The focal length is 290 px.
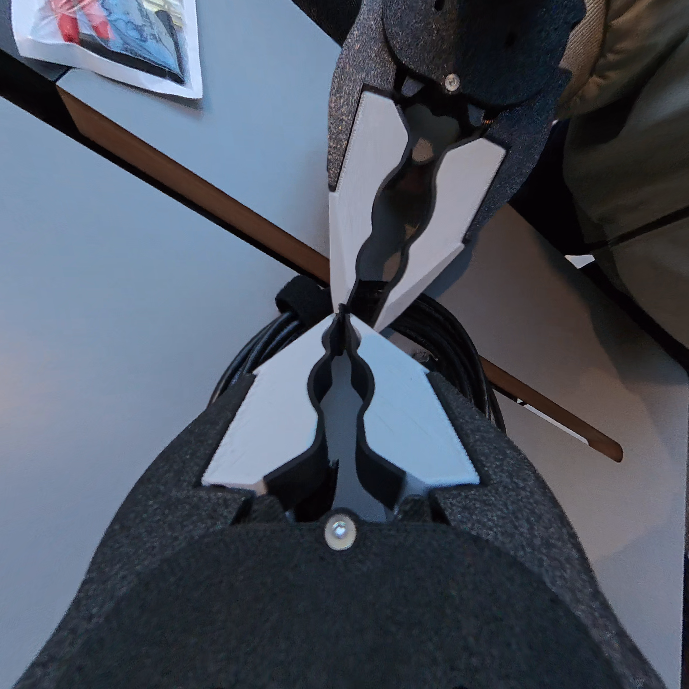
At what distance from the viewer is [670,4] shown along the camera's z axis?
0.183 metres

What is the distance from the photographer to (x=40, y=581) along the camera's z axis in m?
0.121

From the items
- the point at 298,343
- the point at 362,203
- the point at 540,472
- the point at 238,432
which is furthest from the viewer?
the point at 540,472

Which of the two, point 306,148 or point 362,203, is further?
point 306,148

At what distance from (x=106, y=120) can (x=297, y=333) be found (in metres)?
0.151

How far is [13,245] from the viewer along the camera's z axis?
0.130 meters

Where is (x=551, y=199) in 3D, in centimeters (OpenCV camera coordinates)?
(28.3, -19.9, 39.7)

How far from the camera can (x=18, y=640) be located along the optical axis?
11.6cm

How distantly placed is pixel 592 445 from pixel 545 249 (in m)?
0.210

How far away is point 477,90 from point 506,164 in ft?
0.099

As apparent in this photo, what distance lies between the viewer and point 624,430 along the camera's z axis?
324 mm

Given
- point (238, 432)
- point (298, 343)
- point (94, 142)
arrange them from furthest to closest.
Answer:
point (94, 142) → point (298, 343) → point (238, 432)

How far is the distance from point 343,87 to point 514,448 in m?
0.147

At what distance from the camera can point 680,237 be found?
24.5cm

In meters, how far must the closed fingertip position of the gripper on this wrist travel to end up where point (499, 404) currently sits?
0.175

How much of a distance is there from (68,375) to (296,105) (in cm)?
21.2

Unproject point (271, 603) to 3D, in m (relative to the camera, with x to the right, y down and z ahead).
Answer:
(-0.011, 0.039, 0.043)

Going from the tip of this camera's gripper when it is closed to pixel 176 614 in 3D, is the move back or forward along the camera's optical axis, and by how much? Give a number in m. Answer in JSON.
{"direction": "back", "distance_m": 0.111}

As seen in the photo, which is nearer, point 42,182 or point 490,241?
point 42,182

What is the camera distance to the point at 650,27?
0.192m

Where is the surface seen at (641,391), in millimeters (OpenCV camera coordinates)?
(359, 57, 350)

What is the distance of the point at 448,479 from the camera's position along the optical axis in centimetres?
6.4

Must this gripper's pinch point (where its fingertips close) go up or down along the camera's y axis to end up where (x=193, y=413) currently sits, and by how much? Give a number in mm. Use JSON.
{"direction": "down", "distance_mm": 51}

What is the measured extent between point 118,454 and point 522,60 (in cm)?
24.1

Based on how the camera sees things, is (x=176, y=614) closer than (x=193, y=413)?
Yes

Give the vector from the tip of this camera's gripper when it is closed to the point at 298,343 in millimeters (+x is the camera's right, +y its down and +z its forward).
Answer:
(-18, 14, -42)

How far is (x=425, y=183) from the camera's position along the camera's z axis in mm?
205
